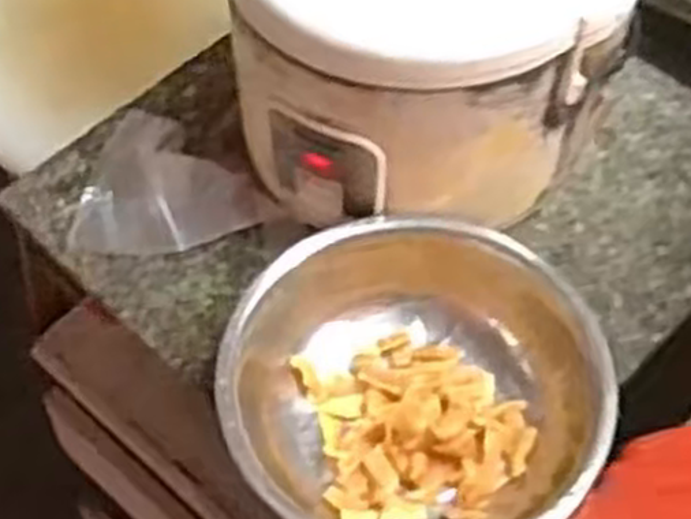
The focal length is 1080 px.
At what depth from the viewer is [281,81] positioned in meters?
0.69

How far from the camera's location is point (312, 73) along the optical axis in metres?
0.67

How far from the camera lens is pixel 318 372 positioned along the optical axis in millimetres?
748

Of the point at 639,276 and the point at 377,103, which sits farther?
the point at 639,276

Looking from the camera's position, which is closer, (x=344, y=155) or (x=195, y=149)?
(x=344, y=155)

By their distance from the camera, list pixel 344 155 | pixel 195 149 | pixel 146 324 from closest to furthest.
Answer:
pixel 344 155 < pixel 146 324 < pixel 195 149

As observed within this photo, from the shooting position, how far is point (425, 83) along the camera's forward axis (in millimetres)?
649

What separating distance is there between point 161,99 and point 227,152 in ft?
0.24

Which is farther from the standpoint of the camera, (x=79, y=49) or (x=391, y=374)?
(x=79, y=49)

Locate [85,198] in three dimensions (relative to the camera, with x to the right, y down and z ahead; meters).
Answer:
(-0.209, -0.049, 0.855)

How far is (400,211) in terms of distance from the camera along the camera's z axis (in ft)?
2.44

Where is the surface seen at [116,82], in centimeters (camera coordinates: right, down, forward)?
(-24.8, -19.2, 115.6)

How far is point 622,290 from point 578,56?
0.649 ft

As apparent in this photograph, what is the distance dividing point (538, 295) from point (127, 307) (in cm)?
29.3

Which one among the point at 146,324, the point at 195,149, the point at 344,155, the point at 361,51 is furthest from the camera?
the point at 195,149

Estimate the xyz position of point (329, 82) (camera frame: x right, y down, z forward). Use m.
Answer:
(-0.010, -0.108, 0.663)

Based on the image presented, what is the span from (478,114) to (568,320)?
14.3 cm

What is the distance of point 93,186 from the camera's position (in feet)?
2.82

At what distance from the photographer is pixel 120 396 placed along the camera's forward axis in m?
1.03

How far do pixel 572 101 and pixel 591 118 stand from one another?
19.2cm

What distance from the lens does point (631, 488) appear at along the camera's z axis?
619mm

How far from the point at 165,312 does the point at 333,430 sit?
0.16 metres

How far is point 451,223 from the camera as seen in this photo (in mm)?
742
